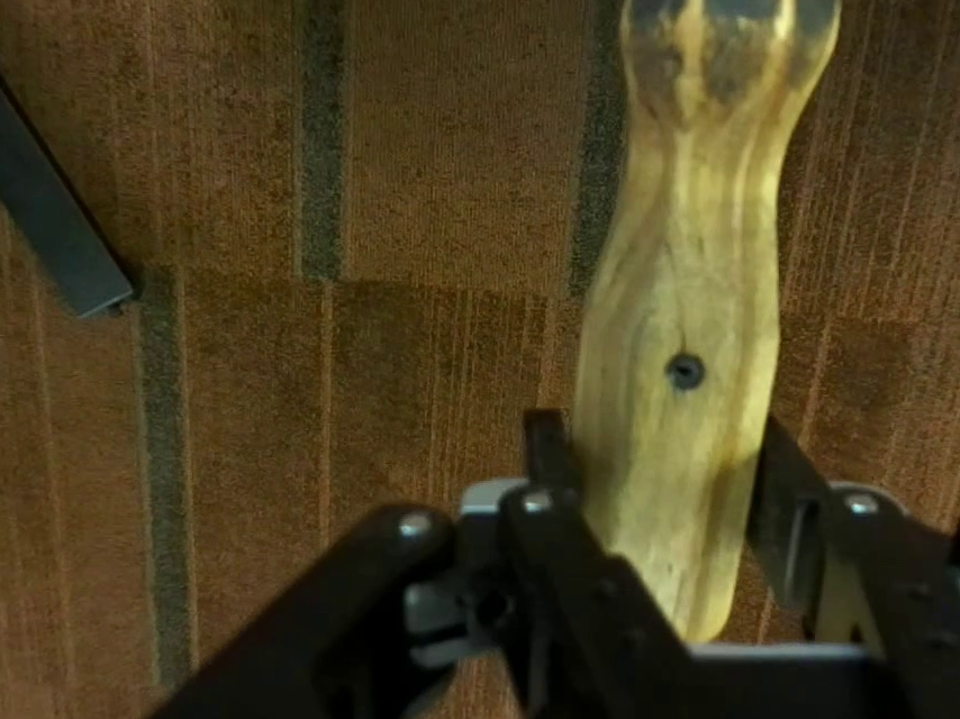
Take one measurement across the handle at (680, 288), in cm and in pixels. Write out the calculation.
Physical size ≈ 3.1 cm
Edges: (594, 273), (778, 307)
Size in the image = √((778 − 594)² + (307 − 273)²) = 187 px
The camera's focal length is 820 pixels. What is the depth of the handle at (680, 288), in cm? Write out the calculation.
Depth = focal length × physical size ÷ size in the image = 820 × 3.1 ÷ 187 = 13.6 cm
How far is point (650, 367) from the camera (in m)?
0.14
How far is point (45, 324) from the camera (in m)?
1.00
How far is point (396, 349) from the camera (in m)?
1.02
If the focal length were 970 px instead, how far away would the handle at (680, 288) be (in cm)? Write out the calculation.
Depth = focal length × physical size ÷ size in the image = 970 × 3.1 ÷ 187 = 16.1 cm
